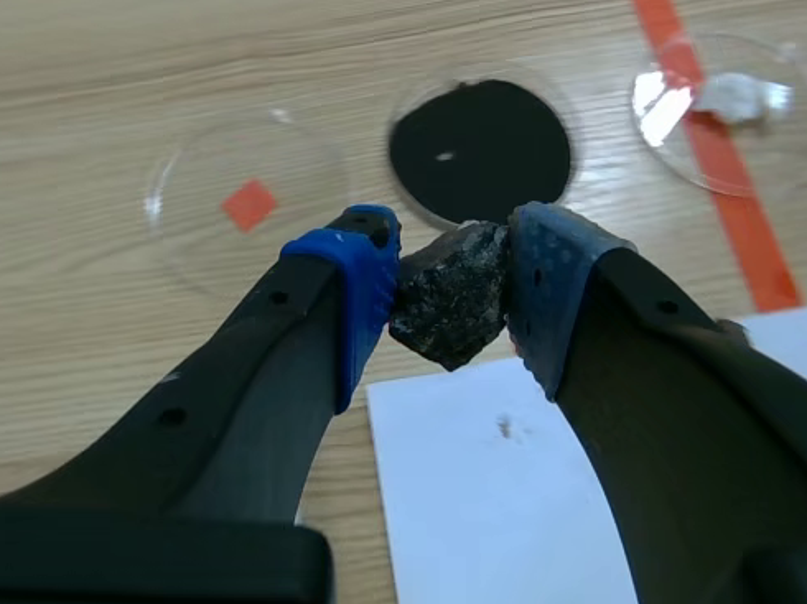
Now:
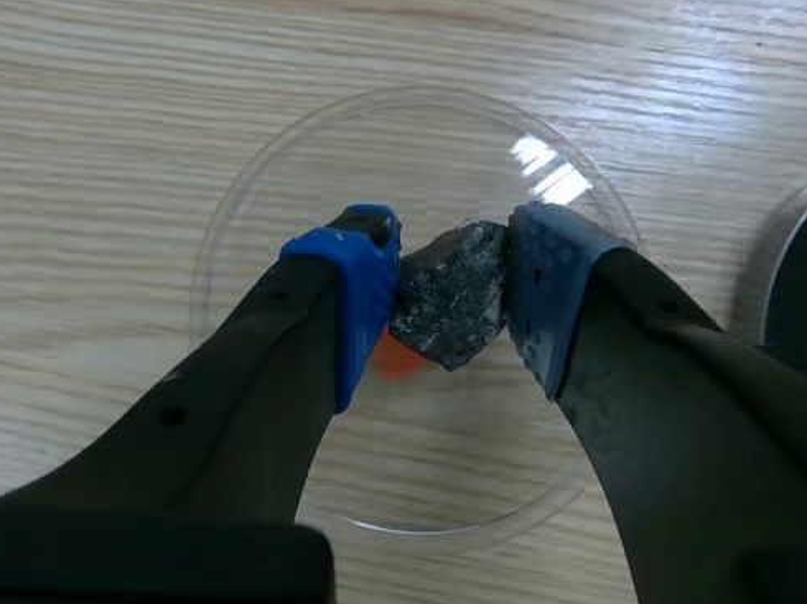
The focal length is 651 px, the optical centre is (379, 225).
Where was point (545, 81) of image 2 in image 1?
[277, 81]
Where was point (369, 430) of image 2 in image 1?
[231, 243]
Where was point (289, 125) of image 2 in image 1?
[165, 130]
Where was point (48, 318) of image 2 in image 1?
[64, 243]
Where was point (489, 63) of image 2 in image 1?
[250, 81]
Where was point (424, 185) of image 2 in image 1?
[232, 136]
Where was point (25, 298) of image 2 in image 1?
[50, 238]
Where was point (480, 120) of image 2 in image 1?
[251, 104]
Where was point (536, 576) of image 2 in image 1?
hidden
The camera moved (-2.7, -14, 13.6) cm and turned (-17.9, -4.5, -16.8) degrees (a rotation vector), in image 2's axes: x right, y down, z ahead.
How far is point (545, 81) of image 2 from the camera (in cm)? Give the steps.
In image 1: (277, 81)
Lens distortion: small
Without the rotation = (277, 81) rotated by (17.9, 4.5, 16.8) degrees = (402, -172)
Disparity in y = -172 - 81 = -253 px
Pixels from centre = -172 - 225 = -397 px
Depth = (focal length · move down - pixels from centre · move ahead) / disparity = (651 · (-14) - (-397) · 13.6) / (-253) = (-9114 - (-5399.2)) / (-253) = -3714.8 / (-253) = 14.7 cm
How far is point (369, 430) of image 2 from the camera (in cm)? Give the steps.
In image 1: (231, 243)
Lens distortion: small
Without the rotation = (231, 243) rotated by (17.9, 4.5, 16.8) degrees = (309, 0)
Disparity in y = 0 - 430 = -430 px
Pixels from centre = 0 - 225 = -225 px
Depth = (focal length · move down - pixels from centre · move ahead) / disparity = (651 · (-14) - (-225) · 13.6) / (-430) = (-9114 - (-3060)) / (-430) = -6054 / (-430) = 14.1 cm
